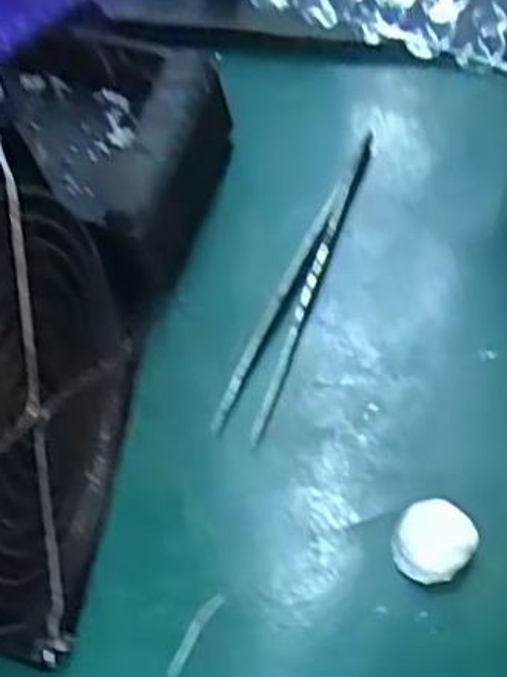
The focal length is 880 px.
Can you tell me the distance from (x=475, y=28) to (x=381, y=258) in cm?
10.4

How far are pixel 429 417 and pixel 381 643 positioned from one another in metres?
0.080

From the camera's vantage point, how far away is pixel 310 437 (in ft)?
0.974

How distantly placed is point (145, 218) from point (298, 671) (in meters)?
0.151

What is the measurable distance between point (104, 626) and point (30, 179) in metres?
0.131

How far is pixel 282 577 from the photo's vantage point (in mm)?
274

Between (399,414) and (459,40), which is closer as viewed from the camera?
(399,414)

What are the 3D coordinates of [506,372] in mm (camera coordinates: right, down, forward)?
(88, 11, 304)

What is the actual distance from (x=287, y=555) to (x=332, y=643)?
3.2cm

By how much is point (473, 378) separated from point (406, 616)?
8.8 centimetres

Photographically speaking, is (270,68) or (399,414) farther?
(270,68)

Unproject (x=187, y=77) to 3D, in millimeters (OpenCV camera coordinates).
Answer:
(-20, -83, 320)

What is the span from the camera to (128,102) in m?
0.356

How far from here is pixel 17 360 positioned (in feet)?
0.776

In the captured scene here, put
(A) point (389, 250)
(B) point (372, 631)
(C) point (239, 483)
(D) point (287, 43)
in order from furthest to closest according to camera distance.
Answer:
(D) point (287, 43)
(A) point (389, 250)
(C) point (239, 483)
(B) point (372, 631)

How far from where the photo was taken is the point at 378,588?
26.8 cm

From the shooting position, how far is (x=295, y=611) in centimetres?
26.9

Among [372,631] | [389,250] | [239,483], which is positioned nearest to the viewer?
[372,631]

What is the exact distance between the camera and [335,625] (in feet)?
0.868

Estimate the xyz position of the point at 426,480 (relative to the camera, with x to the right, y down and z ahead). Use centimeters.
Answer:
(5.7, 4.7, 28.7)

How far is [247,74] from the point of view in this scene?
15.00 inches

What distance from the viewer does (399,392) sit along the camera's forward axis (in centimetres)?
30.2

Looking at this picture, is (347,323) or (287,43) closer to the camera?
(347,323)
